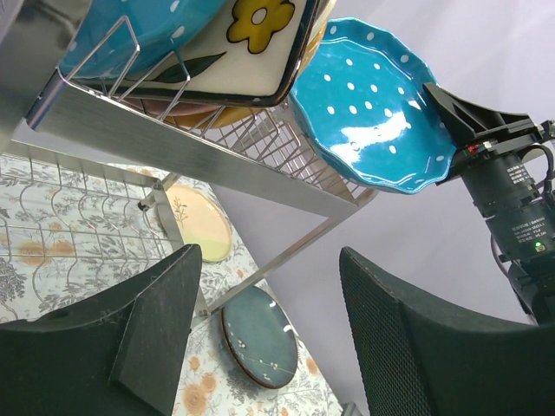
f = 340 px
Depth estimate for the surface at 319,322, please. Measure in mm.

It's 850 millimeters away.

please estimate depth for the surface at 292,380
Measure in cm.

Roughly 71.7 centimeters from the viewpoint.

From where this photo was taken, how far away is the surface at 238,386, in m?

Approximately 0.596 meters.

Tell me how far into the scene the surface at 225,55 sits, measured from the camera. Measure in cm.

Approximately 19.4 centimeters.

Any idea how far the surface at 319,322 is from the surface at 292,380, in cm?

Approximately 17.3 centimeters.

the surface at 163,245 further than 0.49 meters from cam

yes

